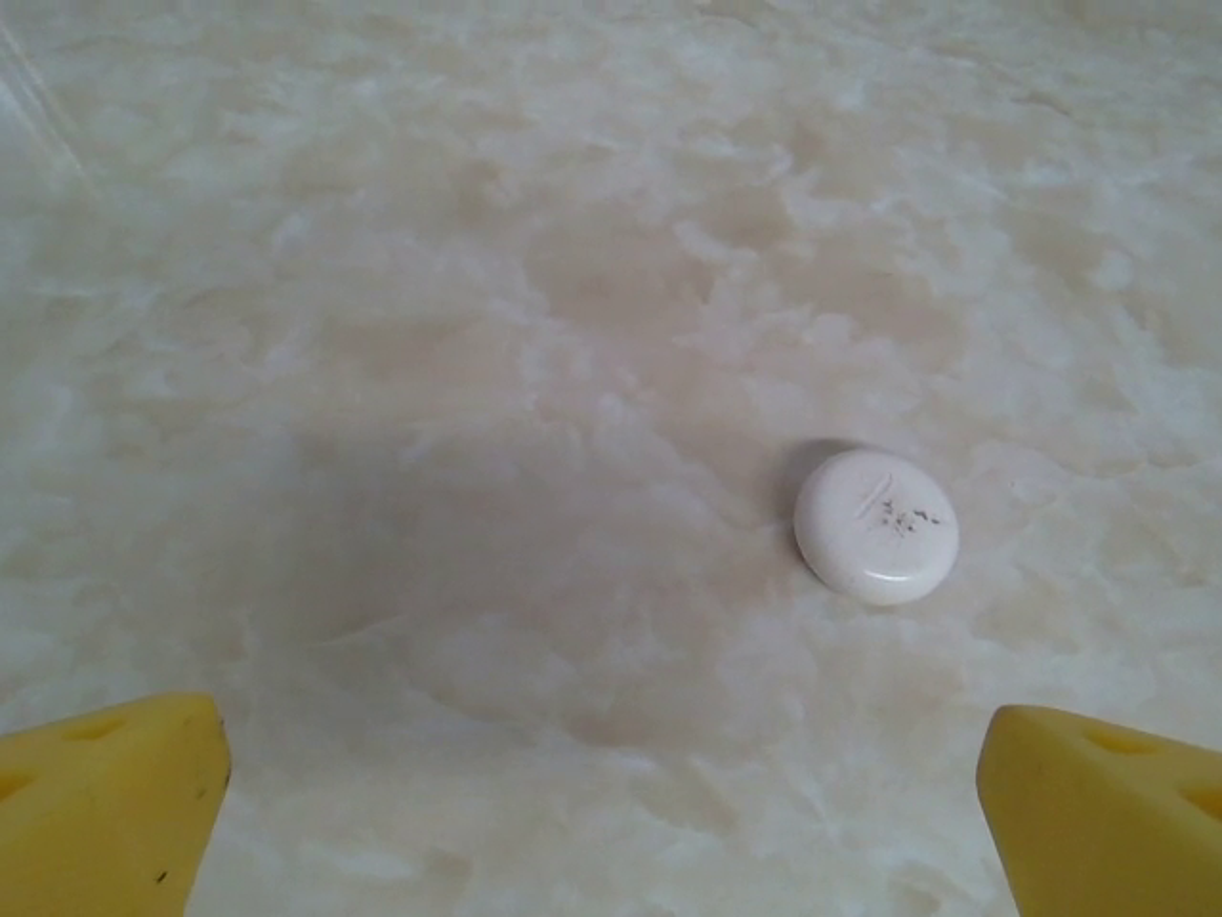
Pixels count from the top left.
the white case physical width	49 mm
the white case camera distance	222 mm
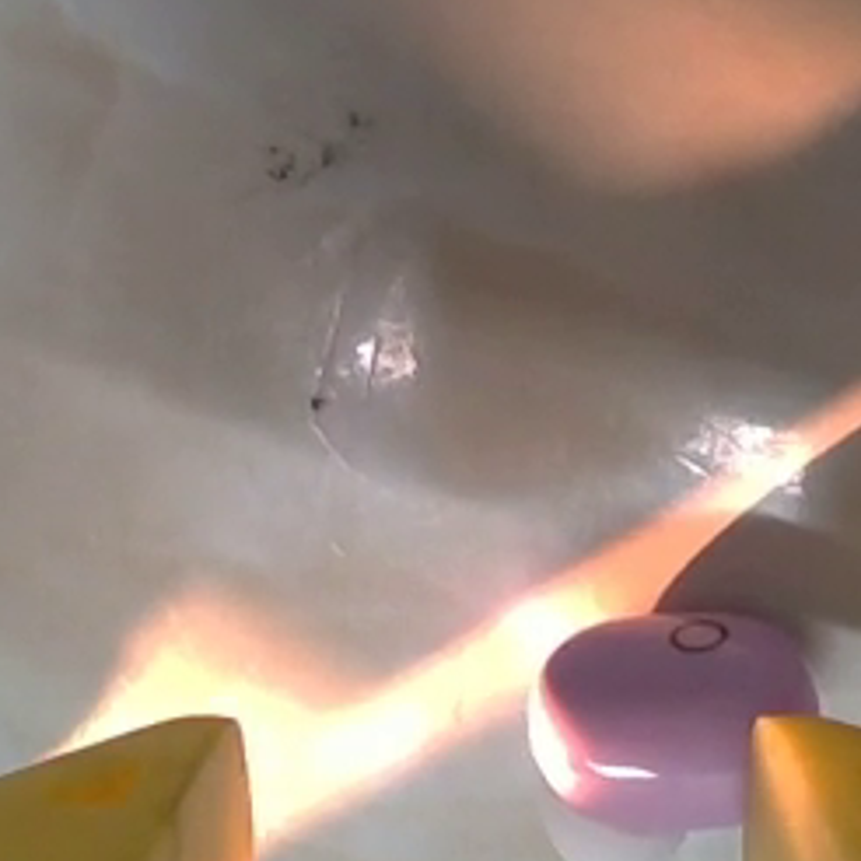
the purple earbud physical width	21 mm
the purple earbud camera distance	98 mm
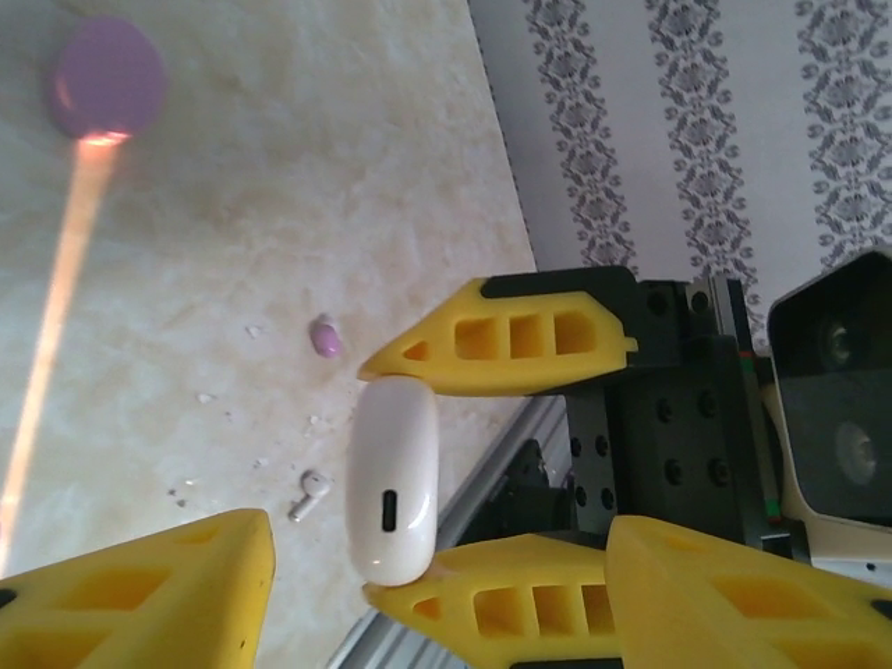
the case physical width	19 mm
the purple earbud at (326, 337) camera distance	369 mm
